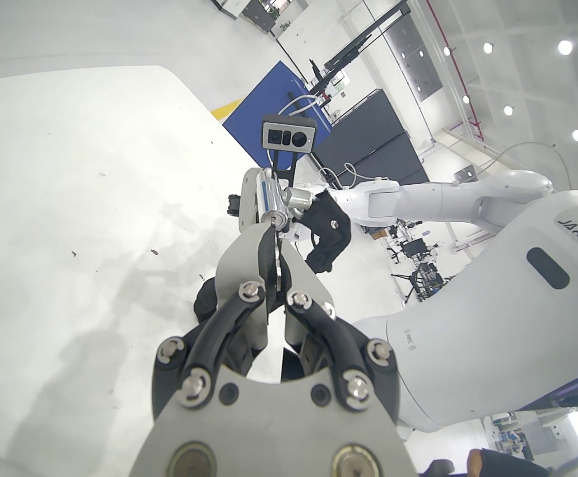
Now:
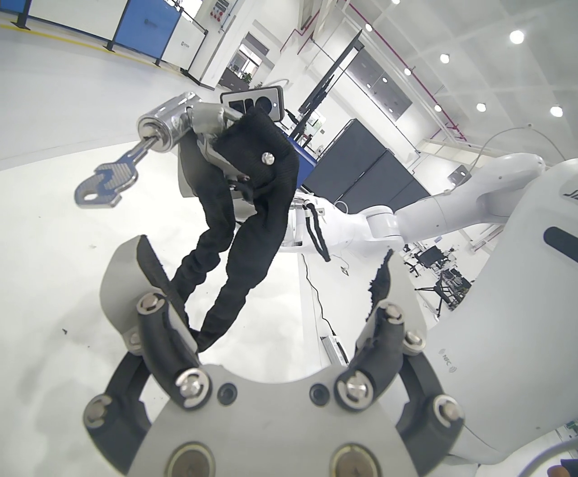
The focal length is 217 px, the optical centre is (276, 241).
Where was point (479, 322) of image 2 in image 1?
[446, 313]
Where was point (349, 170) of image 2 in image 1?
[361, 143]
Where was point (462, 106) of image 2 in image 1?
[490, 104]
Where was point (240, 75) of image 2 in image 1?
[267, 8]
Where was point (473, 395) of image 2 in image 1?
[424, 371]
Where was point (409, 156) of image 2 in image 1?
[423, 143]
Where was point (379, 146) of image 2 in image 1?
[397, 125]
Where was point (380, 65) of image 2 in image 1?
[421, 36]
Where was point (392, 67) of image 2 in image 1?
[433, 41]
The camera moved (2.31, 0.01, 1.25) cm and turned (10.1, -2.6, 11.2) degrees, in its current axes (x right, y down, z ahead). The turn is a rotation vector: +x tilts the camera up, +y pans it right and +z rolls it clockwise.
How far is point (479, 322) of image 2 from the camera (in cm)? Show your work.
Match in image 1: (446, 313)
Lens distortion: too large to triangulate
Estimated depth ~ 30.7 cm
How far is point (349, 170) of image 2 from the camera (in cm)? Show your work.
Match in image 1: (361, 143)
Lens distortion: small
With the camera's turn undone = (361, 143) rotated by (-10.1, 2.6, -11.2) degrees = (350, 170)
Parallax in x = 350 - 349 = 1 px, too small to triangulate
Estimated depth ~ 367.4 cm
